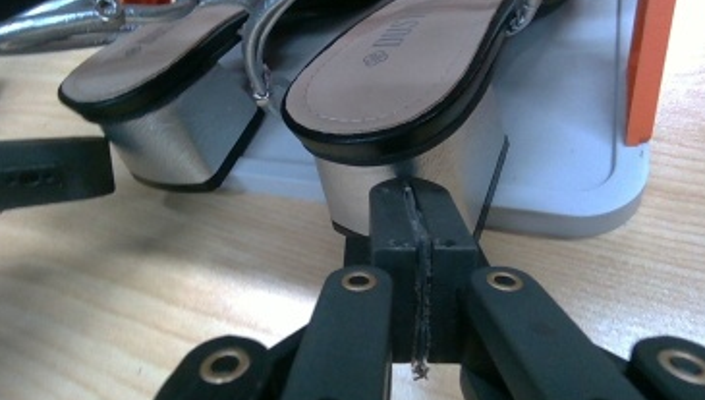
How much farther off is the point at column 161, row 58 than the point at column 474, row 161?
Roughly 4.5 cm.

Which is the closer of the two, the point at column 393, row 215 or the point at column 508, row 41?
Going with the point at column 393, row 215.

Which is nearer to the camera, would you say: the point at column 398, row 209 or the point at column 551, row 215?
The point at column 398, row 209 is closest.

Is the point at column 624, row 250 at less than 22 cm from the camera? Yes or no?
yes

